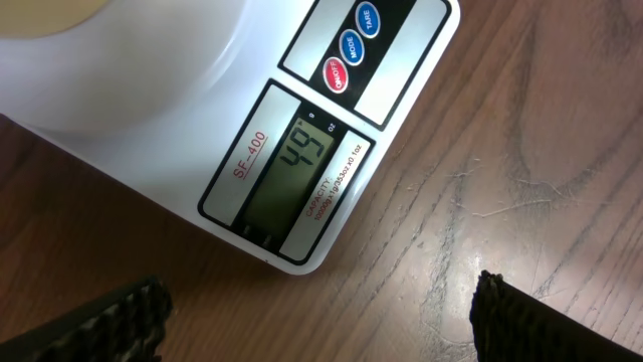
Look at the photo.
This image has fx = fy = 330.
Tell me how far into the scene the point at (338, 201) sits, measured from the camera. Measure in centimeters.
15.2 centimetres.
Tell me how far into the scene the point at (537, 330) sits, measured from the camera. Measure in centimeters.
7.1 centimetres.
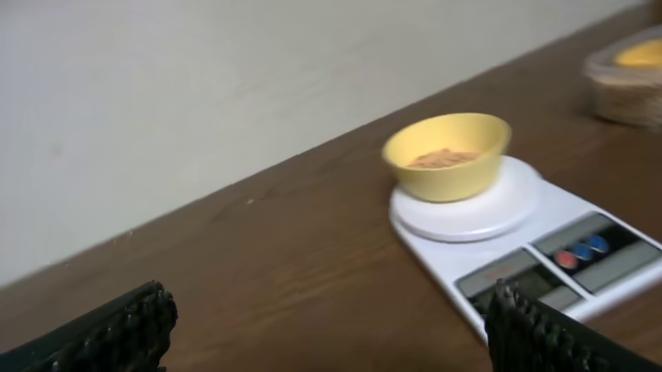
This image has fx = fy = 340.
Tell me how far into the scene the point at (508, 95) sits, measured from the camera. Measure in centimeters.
58.0 centimetres.
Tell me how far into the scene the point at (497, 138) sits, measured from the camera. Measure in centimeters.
32.7 centimetres.
